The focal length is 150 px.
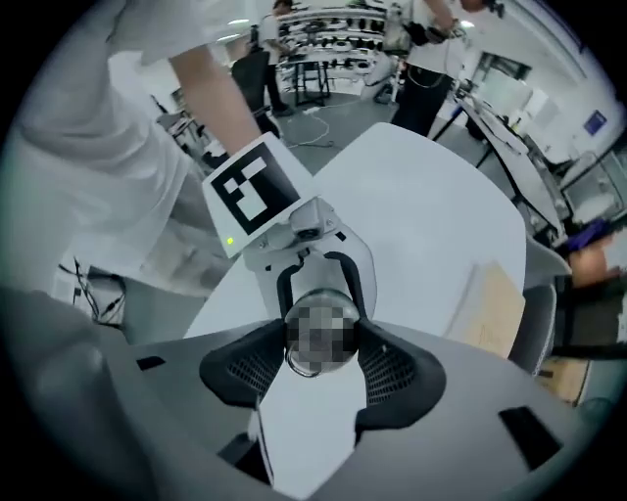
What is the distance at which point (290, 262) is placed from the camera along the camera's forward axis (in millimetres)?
132

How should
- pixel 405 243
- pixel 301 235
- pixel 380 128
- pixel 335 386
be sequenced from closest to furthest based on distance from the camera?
1. pixel 301 235
2. pixel 335 386
3. pixel 405 243
4. pixel 380 128

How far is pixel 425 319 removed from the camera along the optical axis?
19.2cm

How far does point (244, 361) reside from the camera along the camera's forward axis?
54mm

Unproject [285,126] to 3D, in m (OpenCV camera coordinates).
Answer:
(-0.425, -1.487, 1.478)

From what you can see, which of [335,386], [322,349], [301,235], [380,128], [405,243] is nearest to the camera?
[322,349]

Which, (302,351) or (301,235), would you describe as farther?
(301,235)

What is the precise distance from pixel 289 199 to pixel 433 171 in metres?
0.383

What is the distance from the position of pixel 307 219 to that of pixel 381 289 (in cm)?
17.2

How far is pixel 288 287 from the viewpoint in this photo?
158mm

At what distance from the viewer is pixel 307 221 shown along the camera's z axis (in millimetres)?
105

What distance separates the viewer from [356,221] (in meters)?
0.255

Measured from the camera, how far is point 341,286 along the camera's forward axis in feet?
0.724

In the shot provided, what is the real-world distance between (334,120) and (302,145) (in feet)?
2.039

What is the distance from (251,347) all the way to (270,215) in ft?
0.273

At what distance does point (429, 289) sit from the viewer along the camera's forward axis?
20.7 cm

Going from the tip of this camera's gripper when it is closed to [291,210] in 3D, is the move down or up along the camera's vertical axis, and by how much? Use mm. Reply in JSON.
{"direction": "up", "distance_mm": 80}

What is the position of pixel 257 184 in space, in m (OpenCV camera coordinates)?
(-0.044, -0.045, 0.094)

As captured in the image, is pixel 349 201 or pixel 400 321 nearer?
pixel 400 321

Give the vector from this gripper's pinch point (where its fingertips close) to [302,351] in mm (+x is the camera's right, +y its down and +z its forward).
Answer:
(-5, 15, -21)

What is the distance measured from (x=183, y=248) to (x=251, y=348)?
0.389 m

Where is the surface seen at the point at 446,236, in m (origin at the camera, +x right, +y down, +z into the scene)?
(0.241, -0.024, 0.233)

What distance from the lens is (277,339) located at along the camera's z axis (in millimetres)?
85

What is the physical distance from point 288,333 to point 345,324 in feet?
0.125

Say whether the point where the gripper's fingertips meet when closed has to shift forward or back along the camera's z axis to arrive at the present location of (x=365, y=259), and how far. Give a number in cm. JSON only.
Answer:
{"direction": "forward", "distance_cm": 2.5}

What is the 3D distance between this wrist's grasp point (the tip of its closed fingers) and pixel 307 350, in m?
0.025

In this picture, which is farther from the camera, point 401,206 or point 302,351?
point 401,206
